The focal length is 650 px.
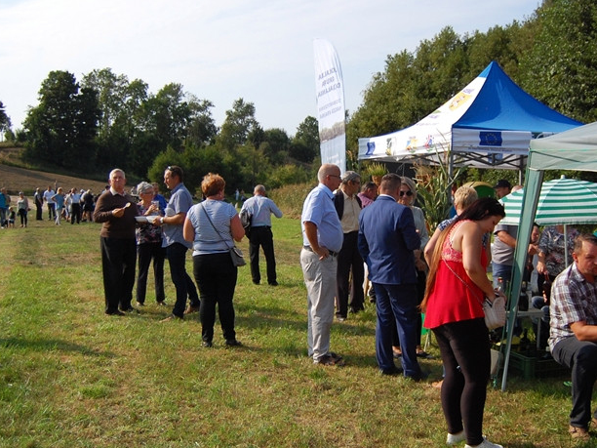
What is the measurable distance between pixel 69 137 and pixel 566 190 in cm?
7347

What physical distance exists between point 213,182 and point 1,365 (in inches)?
97.0

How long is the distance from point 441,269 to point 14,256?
12.9m

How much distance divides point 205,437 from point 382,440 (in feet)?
3.82

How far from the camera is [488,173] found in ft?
67.3

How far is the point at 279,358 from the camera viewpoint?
6.23 metres

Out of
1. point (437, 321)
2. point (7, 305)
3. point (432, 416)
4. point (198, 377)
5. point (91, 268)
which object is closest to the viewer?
point (437, 321)

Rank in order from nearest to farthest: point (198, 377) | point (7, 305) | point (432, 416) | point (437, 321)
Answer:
1. point (437, 321)
2. point (432, 416)
3. point (198, 377)
4. point (7, 305)

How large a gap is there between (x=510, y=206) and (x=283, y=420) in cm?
355

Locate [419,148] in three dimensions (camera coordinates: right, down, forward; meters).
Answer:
(1.93, -1.19, 10.17)

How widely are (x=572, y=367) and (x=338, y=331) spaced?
3.28m

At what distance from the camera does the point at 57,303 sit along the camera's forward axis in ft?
29.7

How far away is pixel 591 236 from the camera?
4.41 metres

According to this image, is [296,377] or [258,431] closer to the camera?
[258,431]

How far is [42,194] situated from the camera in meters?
33.3

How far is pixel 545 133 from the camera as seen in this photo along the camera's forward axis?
9540mm

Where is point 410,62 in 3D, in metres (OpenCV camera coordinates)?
(6.63, -9.53, 37.84)

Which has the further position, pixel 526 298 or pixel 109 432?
pixel 526 298

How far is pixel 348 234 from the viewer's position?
7936mm

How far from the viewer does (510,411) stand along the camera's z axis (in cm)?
476

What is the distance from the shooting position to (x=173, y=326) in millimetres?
7510

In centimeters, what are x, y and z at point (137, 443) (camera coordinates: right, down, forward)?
(-103, 140, 433)
